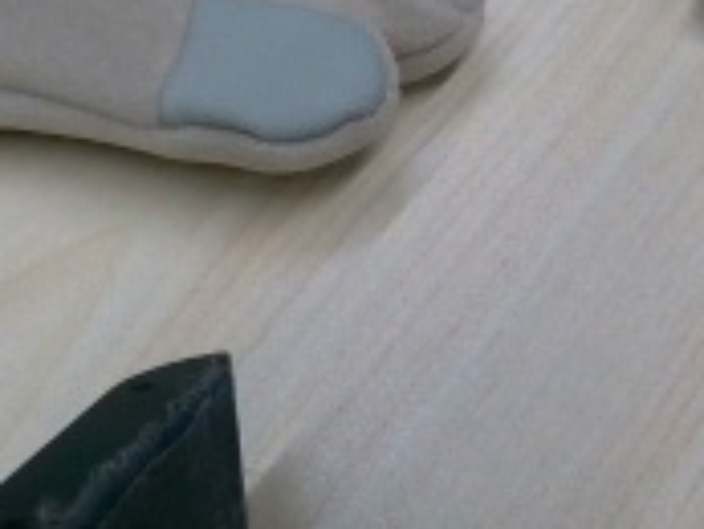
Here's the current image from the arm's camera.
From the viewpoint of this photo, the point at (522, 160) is 5.1 inches away.
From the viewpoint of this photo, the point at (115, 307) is 4.9 inches away.
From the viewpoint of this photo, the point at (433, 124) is 5.4 inches away.
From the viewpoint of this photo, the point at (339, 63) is 4.8 inches away.
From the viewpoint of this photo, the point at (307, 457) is 4.3 inches away.
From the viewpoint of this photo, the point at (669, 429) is 4.1 inches away.
